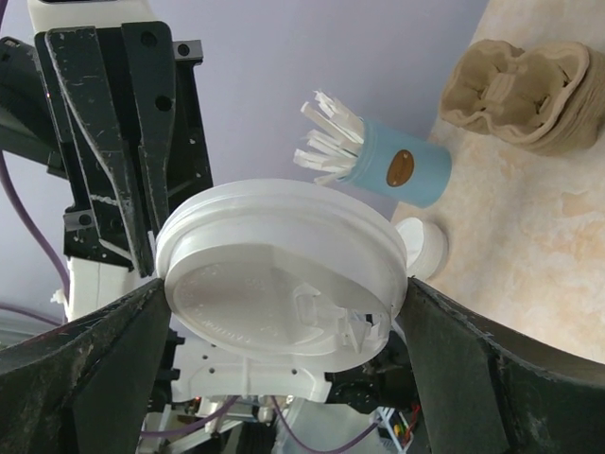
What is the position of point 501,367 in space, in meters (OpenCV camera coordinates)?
(0.038, 0.027, 0.078)

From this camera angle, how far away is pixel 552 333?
42.1 cm

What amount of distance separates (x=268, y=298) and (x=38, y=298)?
2.611ft

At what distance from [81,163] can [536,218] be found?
473 mm

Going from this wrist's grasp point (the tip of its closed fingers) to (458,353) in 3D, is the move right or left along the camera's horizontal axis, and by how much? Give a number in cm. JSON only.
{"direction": "right", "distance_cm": 4.3}

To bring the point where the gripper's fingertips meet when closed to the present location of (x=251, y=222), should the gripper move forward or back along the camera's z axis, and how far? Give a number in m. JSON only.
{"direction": "back", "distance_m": 0.036}

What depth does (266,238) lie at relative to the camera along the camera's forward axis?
0.111 meters

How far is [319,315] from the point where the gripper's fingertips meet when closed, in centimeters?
2.4

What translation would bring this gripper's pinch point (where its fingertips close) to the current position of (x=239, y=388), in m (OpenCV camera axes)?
(-0.070, 0.173, 0.340)

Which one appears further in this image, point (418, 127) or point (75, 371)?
point (418, 127)

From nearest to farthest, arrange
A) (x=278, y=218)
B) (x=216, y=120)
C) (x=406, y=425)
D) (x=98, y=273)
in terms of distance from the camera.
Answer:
(x=278, y=218) < (x=98, y=273) < (x=406, y=425) < (x=216, y=120)

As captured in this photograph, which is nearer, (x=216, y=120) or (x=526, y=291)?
(x=526, y=291)

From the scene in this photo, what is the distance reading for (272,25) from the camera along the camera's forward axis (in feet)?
2.114

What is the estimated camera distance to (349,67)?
2.290ft

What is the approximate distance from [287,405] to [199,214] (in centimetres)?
95.4

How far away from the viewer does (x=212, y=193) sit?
0.119 m

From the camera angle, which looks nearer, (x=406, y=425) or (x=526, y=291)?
(x=526, y=291)

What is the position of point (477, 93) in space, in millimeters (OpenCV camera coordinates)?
(242, -185, 565)

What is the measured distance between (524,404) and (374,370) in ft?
1.605

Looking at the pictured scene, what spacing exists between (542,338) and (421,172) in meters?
0.288

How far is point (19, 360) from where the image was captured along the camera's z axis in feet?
0.245

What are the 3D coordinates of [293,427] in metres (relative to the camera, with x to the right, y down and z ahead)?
(-0.020, 0.450, 0.908)

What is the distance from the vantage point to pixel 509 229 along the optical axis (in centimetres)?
50.6

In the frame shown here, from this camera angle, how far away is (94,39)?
0.181 metres

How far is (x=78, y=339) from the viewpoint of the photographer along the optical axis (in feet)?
0.287

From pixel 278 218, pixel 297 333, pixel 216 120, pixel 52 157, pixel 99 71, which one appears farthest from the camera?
pixel 216 120

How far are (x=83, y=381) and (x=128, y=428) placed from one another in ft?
0.103
